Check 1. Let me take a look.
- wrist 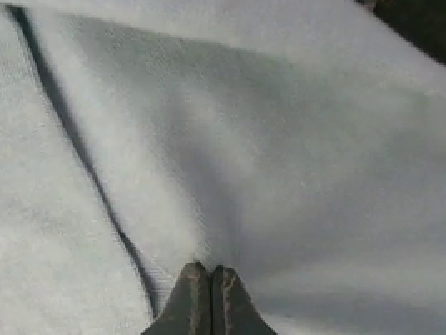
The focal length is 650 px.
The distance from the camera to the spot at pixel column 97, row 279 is 159 mm.
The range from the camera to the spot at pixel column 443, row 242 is 146 mm.
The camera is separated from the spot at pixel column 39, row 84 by 149 mm.
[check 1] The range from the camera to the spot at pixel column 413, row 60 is 134 mm.
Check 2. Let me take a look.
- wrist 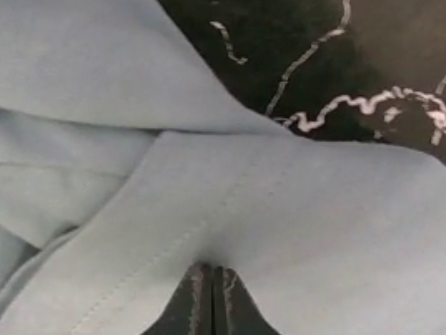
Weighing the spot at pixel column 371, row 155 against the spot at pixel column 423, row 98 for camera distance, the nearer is the spot at pixel column 371, row 155.
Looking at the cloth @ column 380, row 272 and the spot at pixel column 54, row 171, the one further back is the cloth @ column 380, row 272.
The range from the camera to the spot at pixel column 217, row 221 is 146 mm.
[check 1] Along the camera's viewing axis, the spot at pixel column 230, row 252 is 151 mm out.
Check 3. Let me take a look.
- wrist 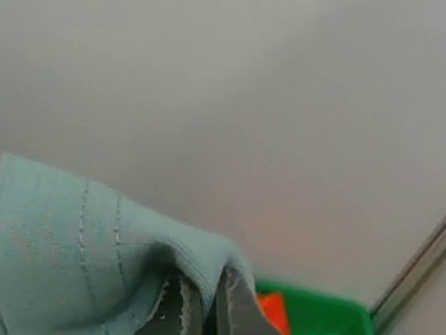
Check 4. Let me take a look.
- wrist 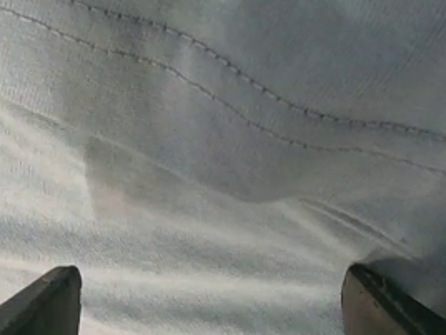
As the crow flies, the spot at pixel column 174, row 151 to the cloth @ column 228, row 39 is 28 mm.
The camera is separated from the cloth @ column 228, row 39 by 107 mm.
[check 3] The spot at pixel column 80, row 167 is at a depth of 771 mm.
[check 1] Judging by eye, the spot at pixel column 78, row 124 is 150 mm from the camera.
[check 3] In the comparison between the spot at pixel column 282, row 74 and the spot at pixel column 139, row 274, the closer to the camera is the spot at pixel column 139, row 274.
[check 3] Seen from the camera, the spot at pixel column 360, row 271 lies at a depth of 829 mm.
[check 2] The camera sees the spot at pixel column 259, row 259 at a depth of 155 mm.
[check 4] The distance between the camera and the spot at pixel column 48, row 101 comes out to 127 mm.
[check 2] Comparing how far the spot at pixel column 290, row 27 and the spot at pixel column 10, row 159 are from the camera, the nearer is the spot at pixel column 10, row 159.
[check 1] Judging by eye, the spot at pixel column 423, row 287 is 150 mm from the camera.
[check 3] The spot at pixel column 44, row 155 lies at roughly 766 mm from the camera.
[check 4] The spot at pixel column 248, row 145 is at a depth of 117 mm.
